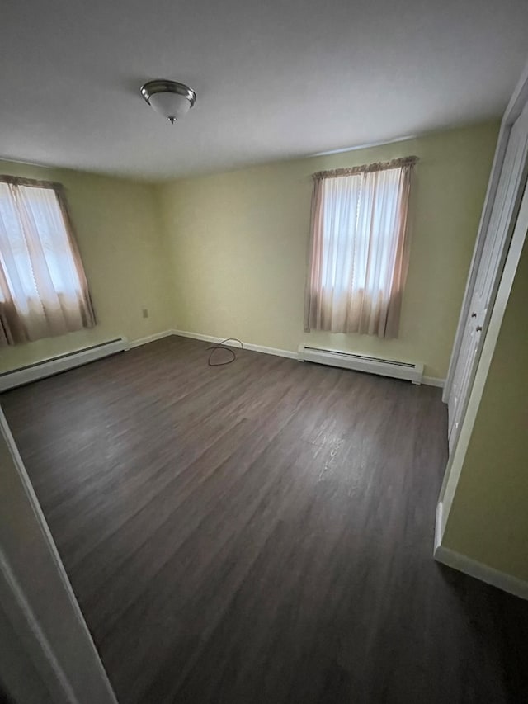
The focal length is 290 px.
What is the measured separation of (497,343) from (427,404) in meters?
1.73

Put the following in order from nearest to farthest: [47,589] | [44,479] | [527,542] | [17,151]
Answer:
1. [47,589]
2. [527,542]
3. [44,479]
4. [17,151]

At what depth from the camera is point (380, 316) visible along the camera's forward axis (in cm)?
293

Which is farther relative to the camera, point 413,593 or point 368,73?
point 368,73

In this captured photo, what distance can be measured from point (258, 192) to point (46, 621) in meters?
3.67

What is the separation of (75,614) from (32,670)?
11cm

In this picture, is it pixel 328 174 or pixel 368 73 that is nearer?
pixel 368 73

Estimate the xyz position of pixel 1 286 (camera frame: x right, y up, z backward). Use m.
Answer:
(-2.62, 0.65, -2.90)

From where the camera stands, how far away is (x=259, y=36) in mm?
1210

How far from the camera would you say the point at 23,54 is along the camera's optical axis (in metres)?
1.28

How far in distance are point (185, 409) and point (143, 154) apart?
2.40 m

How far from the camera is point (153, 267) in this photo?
4367mm

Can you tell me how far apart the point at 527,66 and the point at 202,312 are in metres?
3.82

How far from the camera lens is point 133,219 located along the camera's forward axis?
399 cm

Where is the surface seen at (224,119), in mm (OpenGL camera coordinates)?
(-269, 1597, -1993)

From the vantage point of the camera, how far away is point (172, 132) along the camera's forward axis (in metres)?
2.19

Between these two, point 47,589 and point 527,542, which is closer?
point 47,589

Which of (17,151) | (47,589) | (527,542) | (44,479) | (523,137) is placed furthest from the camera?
(17,151)

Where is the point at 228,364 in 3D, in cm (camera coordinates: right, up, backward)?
(-44, -15, -360)

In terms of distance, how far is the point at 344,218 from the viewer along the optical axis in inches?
112

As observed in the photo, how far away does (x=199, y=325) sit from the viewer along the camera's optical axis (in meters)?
4.53

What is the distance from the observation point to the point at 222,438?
2.24 metres

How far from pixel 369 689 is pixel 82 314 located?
3.98 metres
